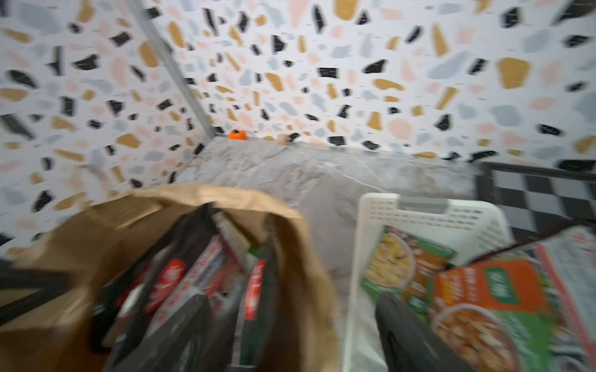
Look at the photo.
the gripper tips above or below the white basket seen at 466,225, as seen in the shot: Below
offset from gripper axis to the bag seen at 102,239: Left: 188 mm and down: 47 mm
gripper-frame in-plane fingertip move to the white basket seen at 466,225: Right: 307 mm and down: 139 mm
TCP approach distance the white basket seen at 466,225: 243 mm
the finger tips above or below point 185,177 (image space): Below
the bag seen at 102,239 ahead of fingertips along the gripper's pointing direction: 96 mm
